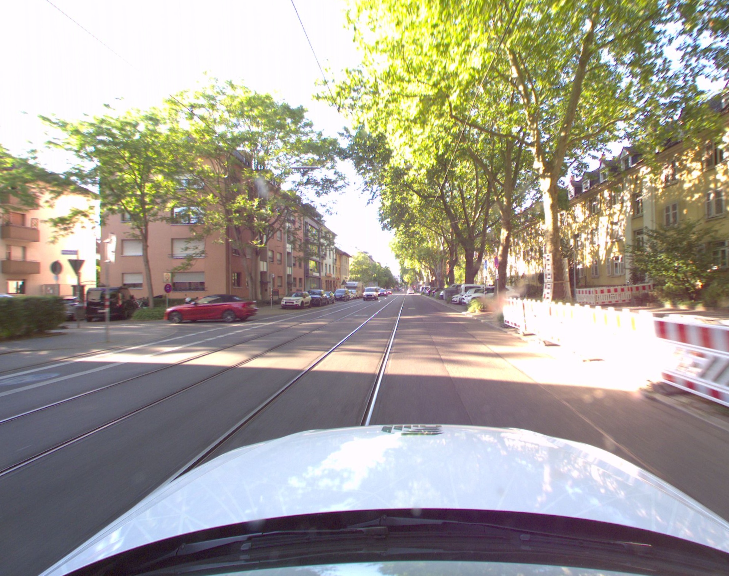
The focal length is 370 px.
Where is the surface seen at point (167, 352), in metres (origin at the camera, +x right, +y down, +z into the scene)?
(-4.99, 1.62, 10.15)

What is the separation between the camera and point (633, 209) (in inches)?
1029

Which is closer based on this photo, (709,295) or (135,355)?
(135,355)

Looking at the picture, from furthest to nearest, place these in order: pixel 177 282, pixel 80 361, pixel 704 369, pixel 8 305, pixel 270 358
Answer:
pixel 177 282, pixel 8 305, pixel 80 361, pixel 270 358, pixel 704 369

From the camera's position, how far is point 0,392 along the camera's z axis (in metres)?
6.76

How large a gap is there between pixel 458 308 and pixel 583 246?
675 inches

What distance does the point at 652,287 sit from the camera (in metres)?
20.3

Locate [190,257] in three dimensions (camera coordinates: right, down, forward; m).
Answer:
(-12.83, -2.25, 29.39)

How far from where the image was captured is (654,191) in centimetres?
2380

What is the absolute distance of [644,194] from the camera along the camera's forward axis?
80.9 feet

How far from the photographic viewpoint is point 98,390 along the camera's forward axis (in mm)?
6408

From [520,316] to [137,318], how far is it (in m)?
22.5

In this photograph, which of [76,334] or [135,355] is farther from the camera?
[76,334]

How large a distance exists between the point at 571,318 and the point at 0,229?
43181 mm

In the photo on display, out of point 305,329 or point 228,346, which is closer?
point 228,346

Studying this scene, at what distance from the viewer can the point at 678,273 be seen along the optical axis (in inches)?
705

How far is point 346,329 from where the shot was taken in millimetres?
14400

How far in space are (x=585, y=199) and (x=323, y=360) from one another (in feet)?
117

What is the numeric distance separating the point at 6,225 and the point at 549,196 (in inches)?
1636

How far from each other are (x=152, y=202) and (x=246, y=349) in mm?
16067

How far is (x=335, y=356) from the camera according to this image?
28.1 ft

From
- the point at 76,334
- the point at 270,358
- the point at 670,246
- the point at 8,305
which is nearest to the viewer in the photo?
the point at 270,358

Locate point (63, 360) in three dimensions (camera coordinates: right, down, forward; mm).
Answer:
(-7177, 1721, 9831)
